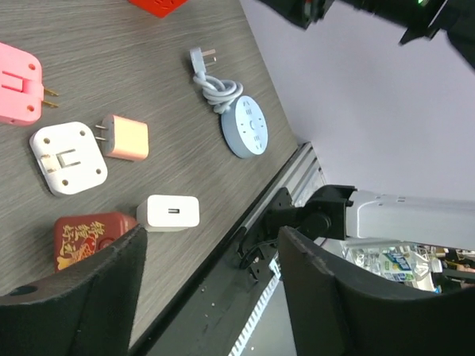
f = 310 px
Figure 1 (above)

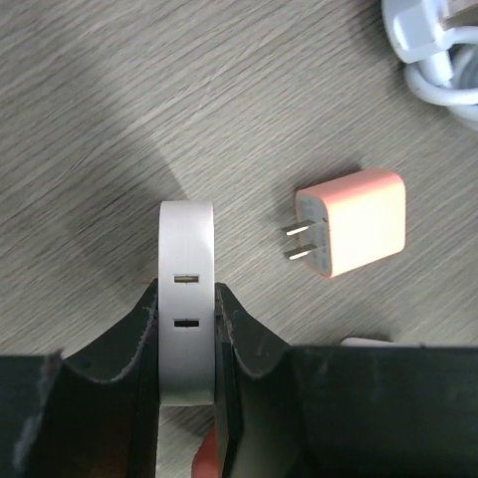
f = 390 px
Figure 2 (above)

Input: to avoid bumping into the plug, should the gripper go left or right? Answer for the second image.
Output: left
